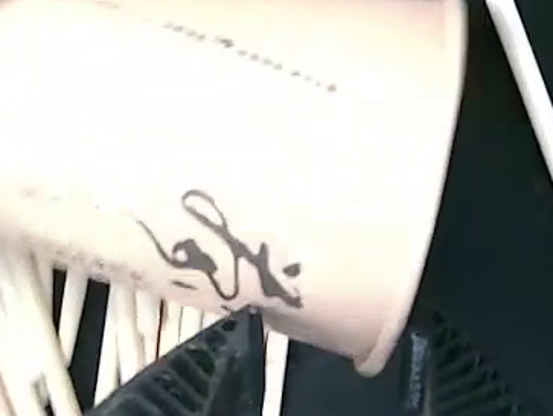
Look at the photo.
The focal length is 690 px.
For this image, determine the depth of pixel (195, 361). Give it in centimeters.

Seen from the camera, pixel (195, 361) lies at a depth of 11.6 cm.

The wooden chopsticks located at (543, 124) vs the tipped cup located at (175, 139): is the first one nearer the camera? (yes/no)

No.

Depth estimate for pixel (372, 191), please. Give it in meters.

Seen from the camera, pixel (372, 191) lies at a depth of 0.115 m.

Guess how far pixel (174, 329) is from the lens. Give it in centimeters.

Pixel (174, 329) has a depth from the camera of 18.2 cm.

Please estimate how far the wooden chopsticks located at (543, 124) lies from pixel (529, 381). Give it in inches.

The distance of the wooden chopsticks located at (543, 124) from pixel (529, 381) is about 2.7 in.

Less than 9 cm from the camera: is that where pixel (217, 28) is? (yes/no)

No.

